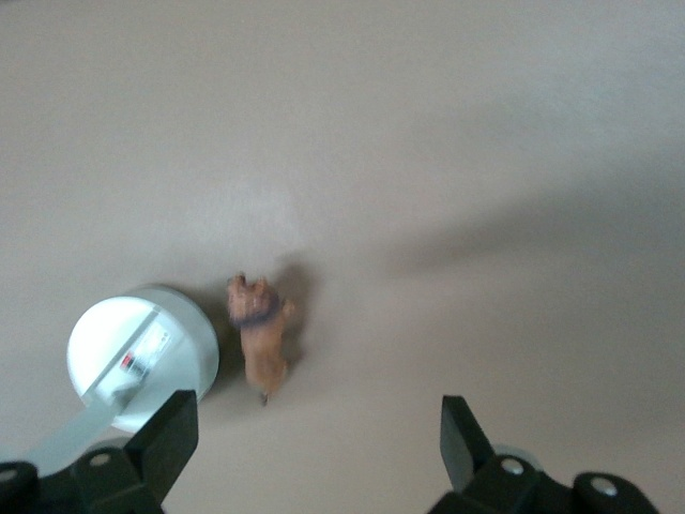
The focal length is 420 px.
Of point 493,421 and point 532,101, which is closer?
point 532,101

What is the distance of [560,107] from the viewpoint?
292mm

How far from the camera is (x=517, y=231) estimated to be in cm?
31.2

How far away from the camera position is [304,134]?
31.7cm

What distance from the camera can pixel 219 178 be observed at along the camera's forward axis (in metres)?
0.332

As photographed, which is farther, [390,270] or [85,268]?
[85,268]

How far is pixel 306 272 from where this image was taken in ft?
1.112

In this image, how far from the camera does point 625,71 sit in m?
0.282

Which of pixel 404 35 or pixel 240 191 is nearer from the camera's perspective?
pixel 404 35

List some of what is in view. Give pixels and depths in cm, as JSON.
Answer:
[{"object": "lion statue", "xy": [261, 332], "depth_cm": 28.8}]

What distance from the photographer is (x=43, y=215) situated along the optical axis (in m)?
0.357

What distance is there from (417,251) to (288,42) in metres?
0.184

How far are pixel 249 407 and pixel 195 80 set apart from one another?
27.8 cm

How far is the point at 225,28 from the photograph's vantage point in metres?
0.308

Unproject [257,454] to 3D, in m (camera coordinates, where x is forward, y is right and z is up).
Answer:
(0.381, -0.082, -0.178)

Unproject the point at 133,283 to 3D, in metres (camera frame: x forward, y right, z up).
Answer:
(0.359, -0.185, -0.019)

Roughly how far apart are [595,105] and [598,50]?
36 millimetres

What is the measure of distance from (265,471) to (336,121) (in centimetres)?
31.7
